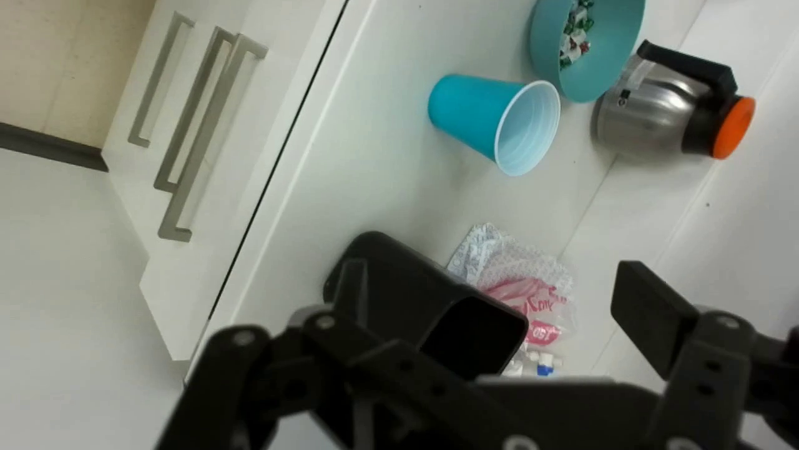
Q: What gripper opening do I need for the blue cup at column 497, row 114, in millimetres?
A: 80 mm
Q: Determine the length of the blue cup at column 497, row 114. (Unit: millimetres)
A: 135 mm
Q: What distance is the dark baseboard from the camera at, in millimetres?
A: 1087 mm
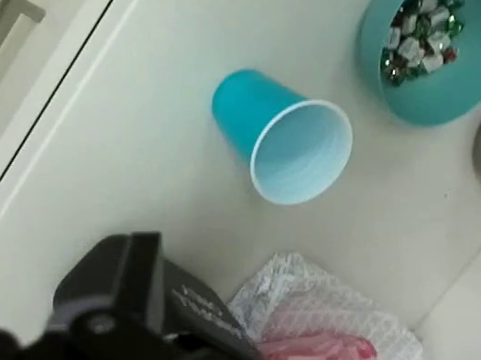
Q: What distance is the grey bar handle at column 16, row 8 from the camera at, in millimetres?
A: 652 mm
